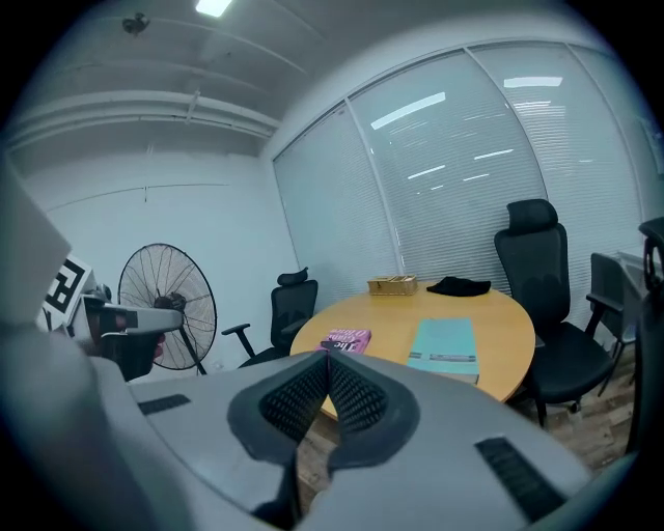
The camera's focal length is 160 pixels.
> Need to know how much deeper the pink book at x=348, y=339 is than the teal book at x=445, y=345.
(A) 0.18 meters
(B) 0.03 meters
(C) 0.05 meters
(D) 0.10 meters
A
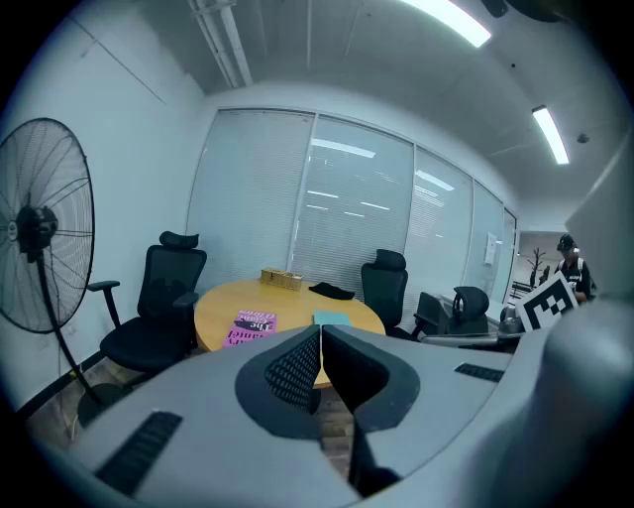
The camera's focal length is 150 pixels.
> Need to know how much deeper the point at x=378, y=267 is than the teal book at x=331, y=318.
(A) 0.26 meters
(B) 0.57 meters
B
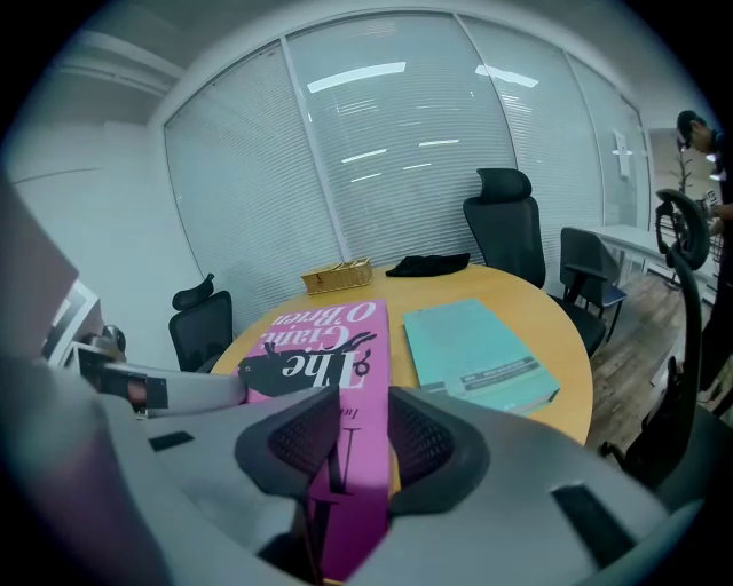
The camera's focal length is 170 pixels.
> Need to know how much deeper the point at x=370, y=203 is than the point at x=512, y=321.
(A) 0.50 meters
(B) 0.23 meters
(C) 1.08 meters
A
